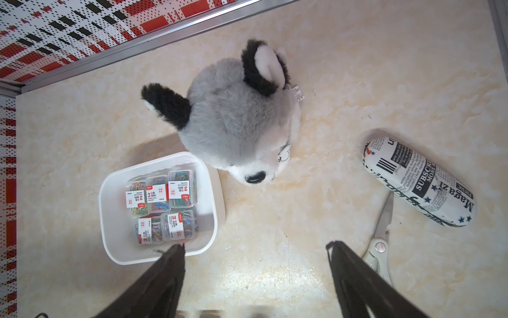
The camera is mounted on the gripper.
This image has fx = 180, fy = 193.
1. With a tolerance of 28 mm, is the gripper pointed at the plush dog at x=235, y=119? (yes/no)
No
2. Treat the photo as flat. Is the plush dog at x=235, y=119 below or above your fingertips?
Above
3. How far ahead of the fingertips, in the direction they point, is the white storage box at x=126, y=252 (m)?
Roughly 0.170 m
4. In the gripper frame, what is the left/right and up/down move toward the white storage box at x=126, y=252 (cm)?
25.9 cm left / 22.7 cm down
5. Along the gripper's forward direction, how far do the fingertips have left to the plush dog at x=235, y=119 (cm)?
Roughly 7.2 cm
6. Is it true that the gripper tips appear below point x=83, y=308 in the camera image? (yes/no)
No
